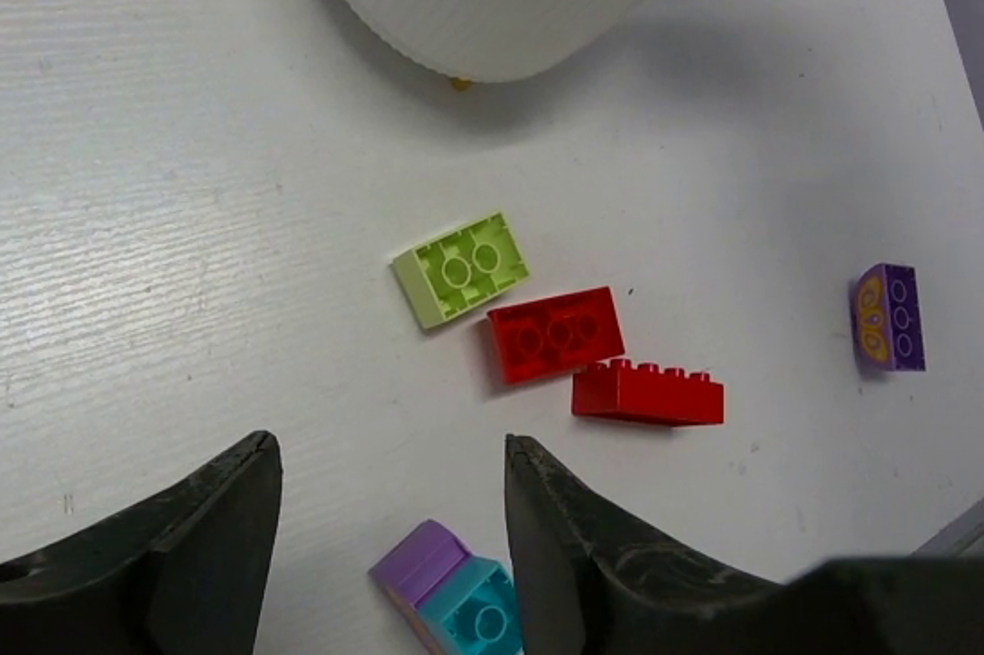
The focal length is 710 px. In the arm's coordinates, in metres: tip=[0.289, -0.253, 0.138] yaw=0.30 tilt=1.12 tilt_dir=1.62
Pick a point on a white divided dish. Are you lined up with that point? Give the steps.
White divided dish: at (478, 6)
Where the gripper would land if lowered straight down: (245, 468)
Gap right in the image ≈ 0.054 m
Gap up in the image ≈ 0.158 m
Image right, in the arm's axes = (cos(yaw), sin(yaw)) = (cos(0.30), sin(0.30)) = (0.955, 0.296)
Image up, in the arm's axes = (-sin(yaw), cos(yaw)) = (-0.296, 0.955)
Move = gap right × image right + gap up × image up = 0.054 × (0.955, 0.296) + 0.158 × (-0.296, 0.955) = (0.005, 0.167) m
New position = tip + move = (0.289, -0.253) + (0.005, 0.167) = (0.294, -0.086) m
Length of the move = √(0.005² + 0.167²) = 0.167 m
Lined up (within 0.02 m)? 0.167 ≥ 0.02, so no
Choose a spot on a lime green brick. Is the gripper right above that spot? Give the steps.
Lime green brick: at (458, 270)
Where the gripper would land if lowered straight down: (245, 468)
Gap right in the image ≈ 0.077 m
Gap up in the image ≈ 0.081 m
Image right, in the arm's axes = (cos(yaw), sin(yaw)) = (cos(0.30), sin(0.30)) = (0.955, 0.296)
Image up, in the arm's axes = (-sin(yaw), cos(yaw)) = (-0.296, 0.955)
Move = gap right × image right + gap up × image up = 0.077 × (0.955, 0.296) + 0.081 × (-0.296, 0.955) = (0.050, 0.100) m
New position = tip + move = (0.289, -0.253) + (0.050, 0.100) = (0.339, -0.153) m
Length of the move = √(0.050² + 0.100²) = 0.112 m
Lined up (within 0.02 m)? 0.112 ≥ 0.02, so no
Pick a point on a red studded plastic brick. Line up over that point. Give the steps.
Red studded plastic brick: at (555, 336)
Where the gripper would land if lowered straight down: (245, 468)
Gap right in the image ≈ 0.126 m
Gap up in the image ≈ 0.058 m
Image right, in the arm's axes = (cos(yaw), sin(yaw)) = (cos(0.30), sin(0.30)) = (0.955, 0.296)
Image up, in the arm's axes = (-sin(yaw), cos(yaw)) = (-0.296, 0.955)
Move = gap right × image right + gap up × image up = 0.126 × (0.955, 0.296) + 0.058 × (-0.296, 0.955) = (0.103, 0.093) m
New position = tip + move = (0.289, -0.253) + (0.103, 0.093) = (0.392, -0.160) m
Length of the move = √(0.103² + 0.093²) = 0.139 m
Already lined up (within 0.02 m)? 0.139 ≥ 0.02, so no
